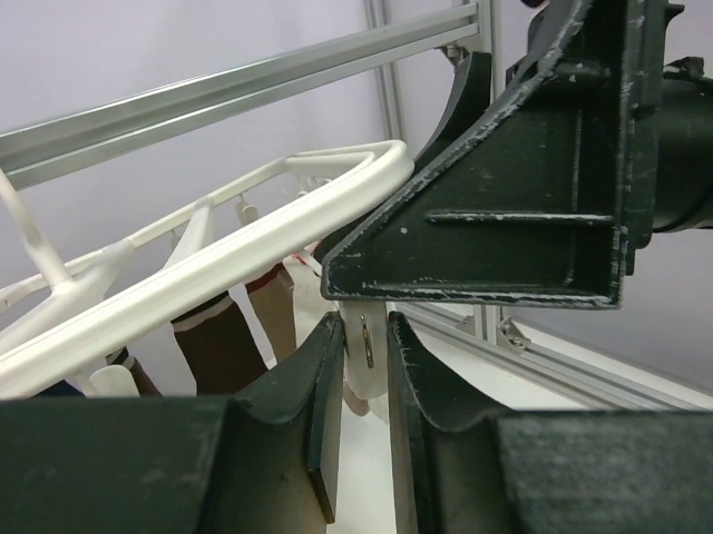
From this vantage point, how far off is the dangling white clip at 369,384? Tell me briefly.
The distance between the lens and the dangling white clip at 369,384 is 14 cm.

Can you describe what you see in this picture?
A white plastic hanging rack with items clipped to it is seen up close, with dark gripper fingers around a white clip, a black mechanical part against the rack's frame, and metal rails and pale walls behind.

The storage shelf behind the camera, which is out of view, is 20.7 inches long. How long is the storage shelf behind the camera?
The storage shelf is 20.7 inches long.

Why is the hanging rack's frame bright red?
The rack's frame isn't red; it is white.

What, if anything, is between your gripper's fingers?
A white plastic clip is between my gripper's fingers.

